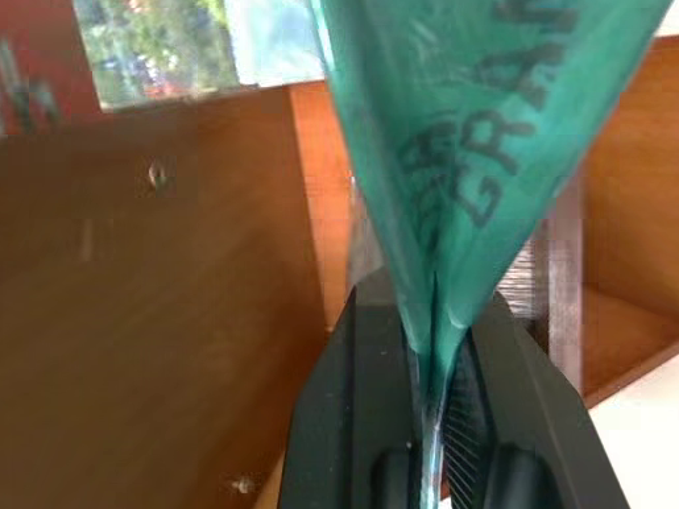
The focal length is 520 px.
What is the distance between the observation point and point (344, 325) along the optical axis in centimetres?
7.4

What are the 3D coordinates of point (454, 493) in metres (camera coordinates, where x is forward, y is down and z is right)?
(0.073, 0.034, 0.016)

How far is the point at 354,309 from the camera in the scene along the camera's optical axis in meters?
0.076

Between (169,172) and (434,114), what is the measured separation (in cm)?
15.4

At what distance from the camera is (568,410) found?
6.5 centimetres

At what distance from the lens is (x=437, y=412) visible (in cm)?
7.4

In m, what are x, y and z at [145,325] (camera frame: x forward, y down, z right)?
(0.186, 0.025, -0.068)

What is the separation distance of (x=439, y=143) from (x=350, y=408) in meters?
0.035

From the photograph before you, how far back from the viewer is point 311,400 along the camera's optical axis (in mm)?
66

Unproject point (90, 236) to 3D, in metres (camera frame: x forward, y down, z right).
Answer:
(0.165, -0.006, -0.077)

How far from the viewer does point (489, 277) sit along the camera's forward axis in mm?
67

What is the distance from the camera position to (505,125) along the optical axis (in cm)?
6.4

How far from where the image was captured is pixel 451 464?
7.3 cm

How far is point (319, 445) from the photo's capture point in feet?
0.204
